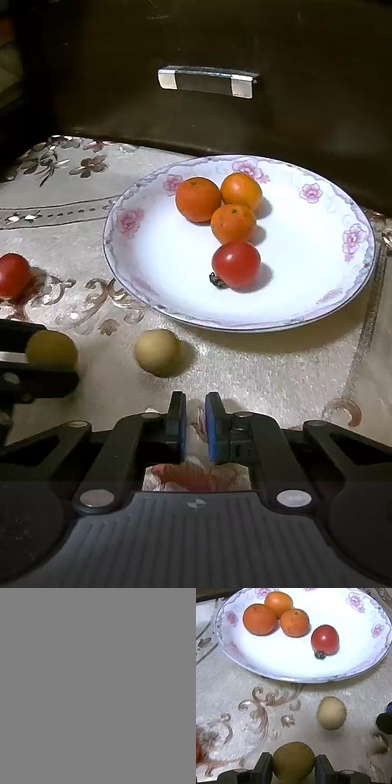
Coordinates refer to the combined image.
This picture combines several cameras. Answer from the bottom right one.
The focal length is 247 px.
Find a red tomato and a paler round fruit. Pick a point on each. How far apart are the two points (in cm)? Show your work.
Red tomato: pixel (325, 638), depth ≈ 22.2 cm
Paler round fruit: pixel (331, 717), depth ≈ 17.2 cm
Offset across the image ≈ 7.0 cm
Depth offset = 22.2 − 17.2 = 5.0 cm
Straight-line distance = √(offset across the image² + depth offset²) = √(7.0² + 5.0²) = 8.6 cm
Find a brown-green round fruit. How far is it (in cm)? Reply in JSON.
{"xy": [293, 761], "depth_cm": 13.9}
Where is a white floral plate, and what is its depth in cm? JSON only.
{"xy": [357, 671], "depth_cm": 19.2}
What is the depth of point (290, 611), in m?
0.24
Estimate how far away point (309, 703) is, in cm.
21.3
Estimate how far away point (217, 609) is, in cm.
28.5
